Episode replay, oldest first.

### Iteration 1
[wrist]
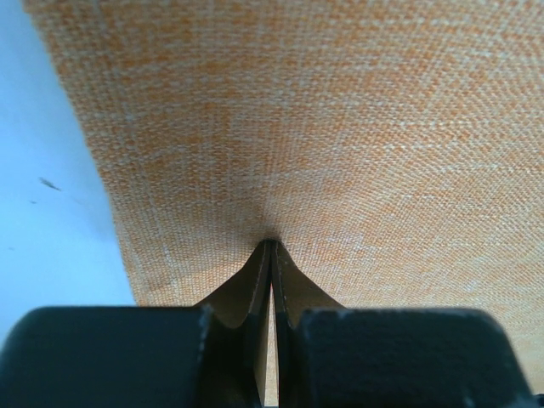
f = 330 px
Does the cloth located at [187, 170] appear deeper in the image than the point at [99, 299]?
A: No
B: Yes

A

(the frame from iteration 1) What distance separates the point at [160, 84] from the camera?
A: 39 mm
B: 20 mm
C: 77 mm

C


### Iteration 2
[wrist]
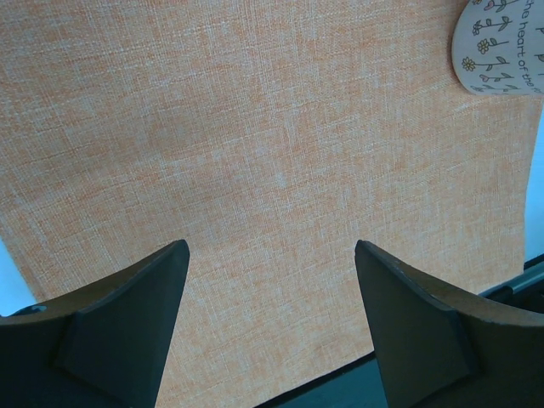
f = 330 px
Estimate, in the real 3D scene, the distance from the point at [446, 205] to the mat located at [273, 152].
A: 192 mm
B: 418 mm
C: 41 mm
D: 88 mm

A


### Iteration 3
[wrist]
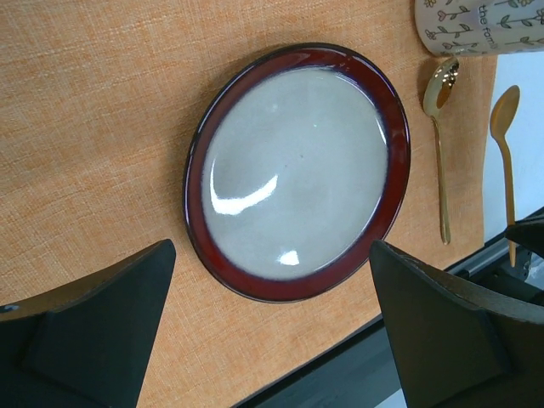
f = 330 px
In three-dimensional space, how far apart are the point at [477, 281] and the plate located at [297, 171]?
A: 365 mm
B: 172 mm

A


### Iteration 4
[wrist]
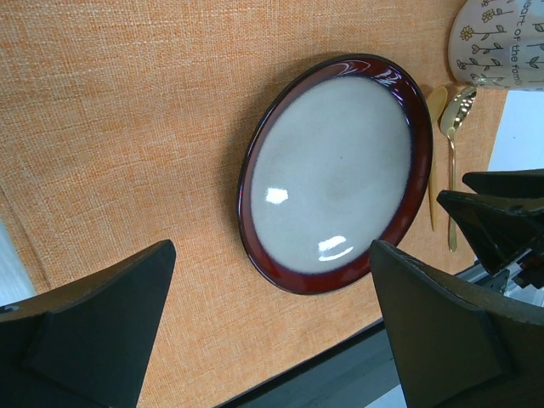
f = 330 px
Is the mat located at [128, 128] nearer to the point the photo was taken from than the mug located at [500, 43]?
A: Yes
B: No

A

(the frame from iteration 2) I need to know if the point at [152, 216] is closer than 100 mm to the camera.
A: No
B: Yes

A

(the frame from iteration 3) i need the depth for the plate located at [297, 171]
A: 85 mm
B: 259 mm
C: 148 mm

B

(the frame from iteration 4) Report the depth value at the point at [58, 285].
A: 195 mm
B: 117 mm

A

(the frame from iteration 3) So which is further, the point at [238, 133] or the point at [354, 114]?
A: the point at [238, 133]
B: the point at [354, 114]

B

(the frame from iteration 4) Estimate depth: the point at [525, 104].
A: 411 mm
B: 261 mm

A

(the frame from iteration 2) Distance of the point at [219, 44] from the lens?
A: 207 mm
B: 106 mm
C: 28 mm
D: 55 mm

A

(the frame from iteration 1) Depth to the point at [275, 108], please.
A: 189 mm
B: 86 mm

B

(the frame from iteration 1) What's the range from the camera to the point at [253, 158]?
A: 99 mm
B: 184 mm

A

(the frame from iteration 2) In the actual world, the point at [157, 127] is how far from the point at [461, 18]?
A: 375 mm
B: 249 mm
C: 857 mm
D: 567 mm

B

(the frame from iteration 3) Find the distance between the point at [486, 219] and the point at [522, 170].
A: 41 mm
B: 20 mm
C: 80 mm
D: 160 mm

C

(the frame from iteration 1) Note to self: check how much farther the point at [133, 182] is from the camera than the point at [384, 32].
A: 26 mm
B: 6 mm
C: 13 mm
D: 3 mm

A

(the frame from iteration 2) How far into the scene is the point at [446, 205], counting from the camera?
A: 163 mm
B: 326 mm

B

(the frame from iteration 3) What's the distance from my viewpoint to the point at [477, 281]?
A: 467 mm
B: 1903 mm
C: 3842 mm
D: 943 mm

A

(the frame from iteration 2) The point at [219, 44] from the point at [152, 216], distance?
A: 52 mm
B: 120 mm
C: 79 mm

B

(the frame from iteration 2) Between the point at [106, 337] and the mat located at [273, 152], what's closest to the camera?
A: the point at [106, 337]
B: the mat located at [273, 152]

A

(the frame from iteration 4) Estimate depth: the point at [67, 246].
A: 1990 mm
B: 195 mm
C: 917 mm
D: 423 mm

B

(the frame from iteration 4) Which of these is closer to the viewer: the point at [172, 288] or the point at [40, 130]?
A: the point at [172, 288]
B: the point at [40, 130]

B

